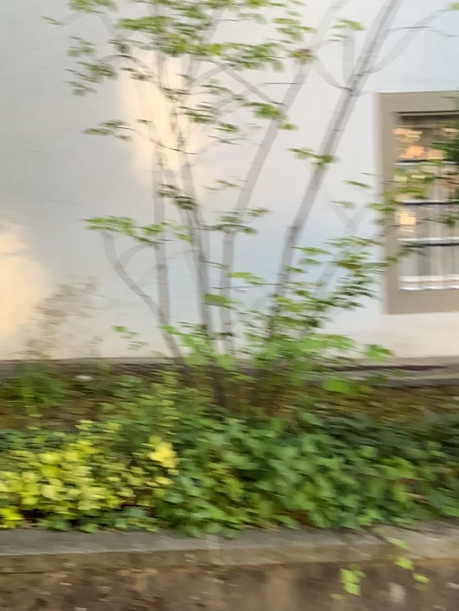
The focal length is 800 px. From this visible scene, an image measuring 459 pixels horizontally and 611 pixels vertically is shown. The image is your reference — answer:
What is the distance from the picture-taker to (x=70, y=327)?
16.1ft

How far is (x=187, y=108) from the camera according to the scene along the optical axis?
3.29 m

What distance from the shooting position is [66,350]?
487 centimetres

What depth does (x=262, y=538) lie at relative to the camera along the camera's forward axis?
2.32 m

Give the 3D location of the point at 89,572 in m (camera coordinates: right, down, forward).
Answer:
(-0.38, 0.73, 2.23)

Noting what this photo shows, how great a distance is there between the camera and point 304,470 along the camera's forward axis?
8.41 ft

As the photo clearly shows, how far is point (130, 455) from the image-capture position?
2548mm

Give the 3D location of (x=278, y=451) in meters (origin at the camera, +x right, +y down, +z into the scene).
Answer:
(0.15, 0.46, 2.59)

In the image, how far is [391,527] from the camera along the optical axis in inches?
93.4

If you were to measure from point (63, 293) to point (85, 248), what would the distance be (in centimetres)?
32

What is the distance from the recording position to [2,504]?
93.0 inches

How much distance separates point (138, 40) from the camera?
3.11 metres

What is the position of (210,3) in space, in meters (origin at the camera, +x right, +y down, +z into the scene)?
(-0.07, -1.08, 2.79)

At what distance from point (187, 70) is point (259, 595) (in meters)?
2.04
